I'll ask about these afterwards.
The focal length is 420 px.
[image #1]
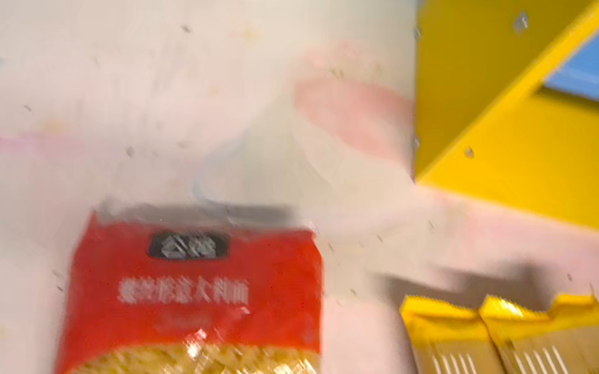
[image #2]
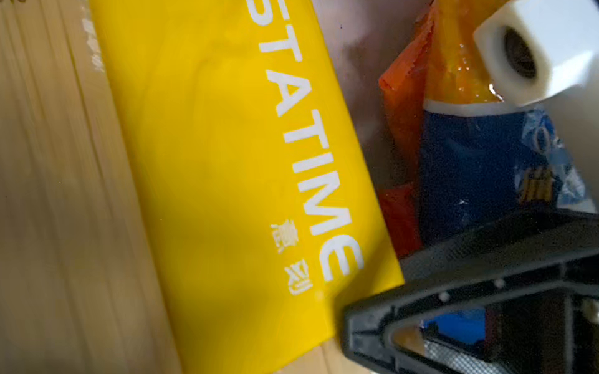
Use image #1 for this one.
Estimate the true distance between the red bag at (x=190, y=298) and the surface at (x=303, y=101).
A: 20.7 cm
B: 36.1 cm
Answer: A
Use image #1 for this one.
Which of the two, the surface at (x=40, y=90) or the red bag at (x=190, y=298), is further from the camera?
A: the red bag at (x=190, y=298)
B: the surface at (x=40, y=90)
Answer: B
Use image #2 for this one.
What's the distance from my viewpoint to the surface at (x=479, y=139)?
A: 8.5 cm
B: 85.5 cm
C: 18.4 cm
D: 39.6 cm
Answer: C
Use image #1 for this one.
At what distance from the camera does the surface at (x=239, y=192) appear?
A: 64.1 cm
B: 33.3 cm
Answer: B
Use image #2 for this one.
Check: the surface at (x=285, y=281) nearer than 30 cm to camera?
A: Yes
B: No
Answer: A
